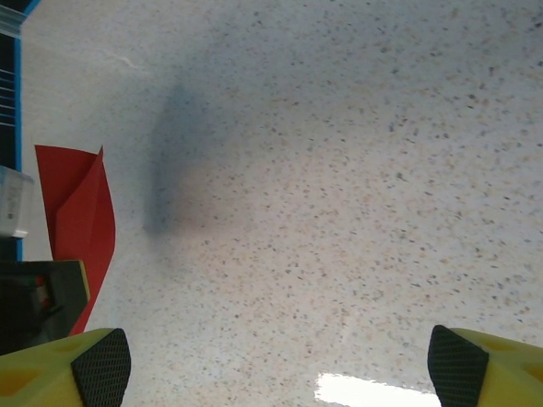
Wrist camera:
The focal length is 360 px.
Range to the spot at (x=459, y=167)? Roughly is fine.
around 21 centimeters

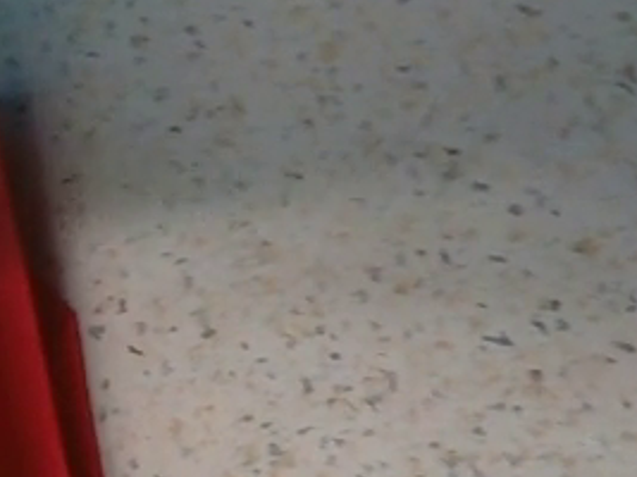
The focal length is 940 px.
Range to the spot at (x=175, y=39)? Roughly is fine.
around 20 centimeters

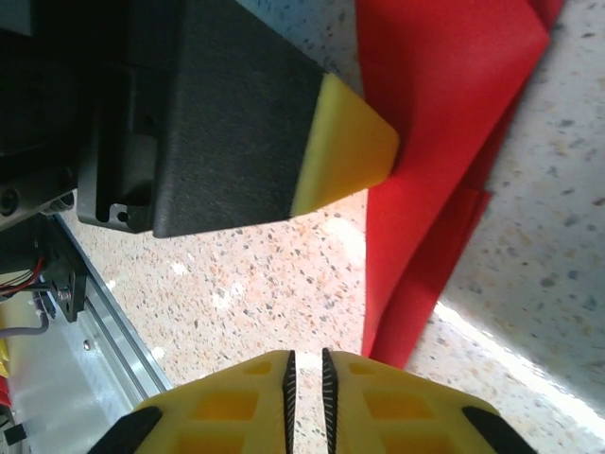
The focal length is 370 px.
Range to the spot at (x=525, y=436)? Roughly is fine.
around 10 centimeters

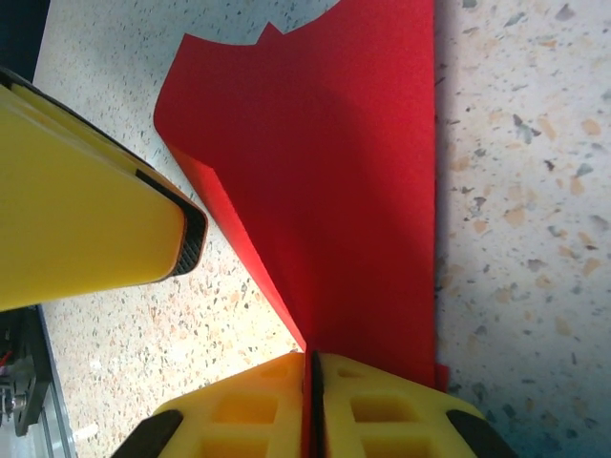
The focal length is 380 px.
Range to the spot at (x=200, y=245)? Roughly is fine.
around 9 centimeters

